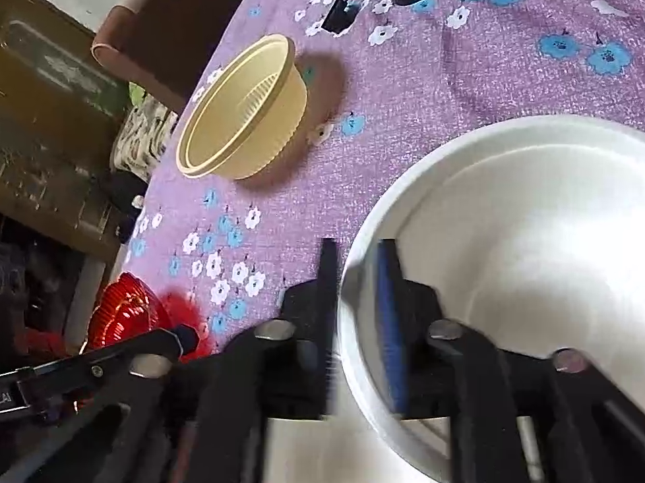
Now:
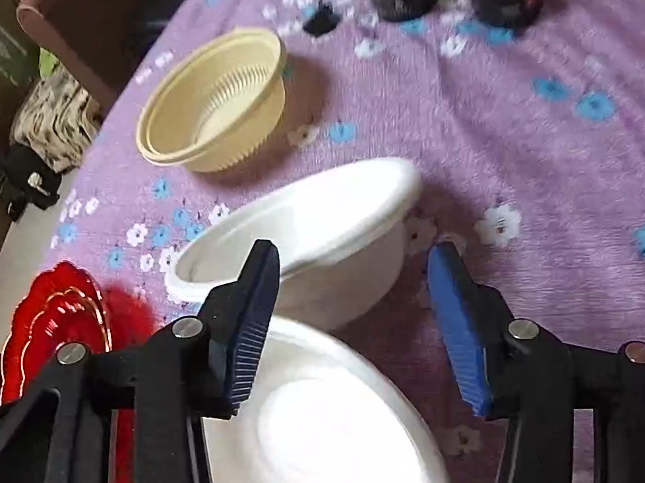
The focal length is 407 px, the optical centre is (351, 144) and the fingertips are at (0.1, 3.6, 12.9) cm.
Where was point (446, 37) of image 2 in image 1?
[452, 9]
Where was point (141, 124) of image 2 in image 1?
[181, 142]
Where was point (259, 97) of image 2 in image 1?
[265, 104]
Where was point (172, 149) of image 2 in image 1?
[201, 162]
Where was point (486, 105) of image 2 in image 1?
[488, 75]
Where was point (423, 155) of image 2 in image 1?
[422, 139]
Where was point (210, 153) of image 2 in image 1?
[231, 162]
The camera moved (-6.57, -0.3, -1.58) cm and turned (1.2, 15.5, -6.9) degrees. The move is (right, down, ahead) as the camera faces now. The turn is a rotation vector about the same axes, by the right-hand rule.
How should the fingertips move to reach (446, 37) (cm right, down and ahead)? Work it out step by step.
In image 1: (452, 9)
Lens distortion: small
Corrected for the turn = (452, 9) rotated by (-1.2, -15.5, 6.9) degrees = (354, 29)
Parallax in x = 354 − 446 = -92 px
Pixels from centre = 354 − 351 = 3 px
Depth = (focal length × move right − pixels from centre × move ahead) ÷ parallax = (407 × (-6.57) − 3 × (-1.58)) ÷ (-92) = (-2673.99 − (-4.74)) ÷ (-92) = -2669.25 ÷ (-92) = 29.0 cm
Right of the camera ≈ 7.1 cm
Down from the camera ≈ -8.0 cm
Offset = (right, down, depth) − fingertips = (7.1, -8.0, 29.0) − (0.1, 3.6, 12.9) = (7.0, -11.6, 16.1) cm
Is that point where the fingertips would close? no
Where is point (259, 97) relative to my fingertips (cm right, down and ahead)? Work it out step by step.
In image 1: (265, 104)
Lens distortion: small
Corrected for the turn = (265, 104) rotated by (-1.2, -15.5, 6.9) degrees = (146, 91)
Parallax in x = 146 − 259 = -113 px
Pixels from centre = 146 − 351 = -205 px
Depth = (focal length × move right − pixels from centre × move ahead) ÷ parallax = (407 × (-6.57) − (-205) × (-1.58)) ÷ (-113) = (-2673.99 − 323.9) ÷ (-113) = -2997.89 ÷ (-113) = 26.5 cm
Right of the camera = (x − centre x) × depth ÷ focal length = (259 − 351) × 26.5 ÷ 407 = -6.0 cm
Down from the camera = (y − centre y) × depth ÷ focal length = (97 − 144) × 26.5 ÷ 407 = -3.1 cm
Offset = (right, down, depth) − fingertips = (-6.0, -3.1, 26.5) − (0.1, 3.6, 12.9) = (-6.1, -6.7, 13.6) cm
Is that point where the fingertips would close? no
